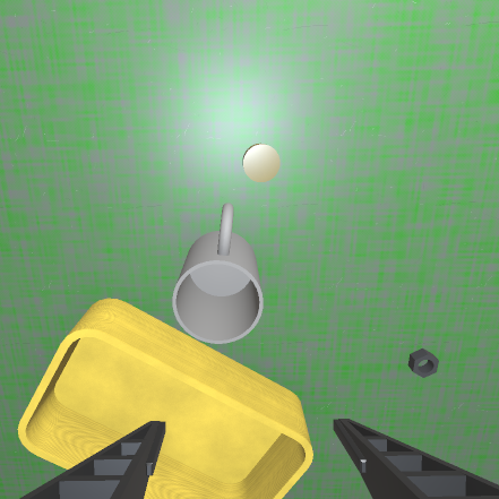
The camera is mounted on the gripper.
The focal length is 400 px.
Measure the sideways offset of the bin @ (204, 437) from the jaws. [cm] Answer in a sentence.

The side-to-side move that centers the gripper on the bin is 3.0 centimetres to the left.

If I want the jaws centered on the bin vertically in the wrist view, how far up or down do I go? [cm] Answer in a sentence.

In the tool frame, the up-or-down offset from the tool line to the bin is 16.6 centimetres down.

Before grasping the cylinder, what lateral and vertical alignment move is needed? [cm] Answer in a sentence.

To line the gripper up with the cylinder, it should move 2.5 centimetres to the right and 13.9 centimetres up.

